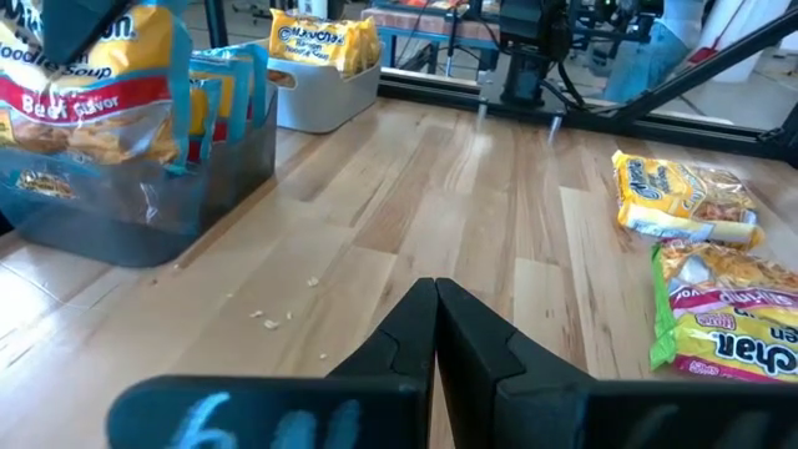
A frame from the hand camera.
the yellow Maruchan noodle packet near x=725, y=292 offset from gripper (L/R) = 19.4 centimeters to the right
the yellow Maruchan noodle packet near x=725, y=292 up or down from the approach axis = down
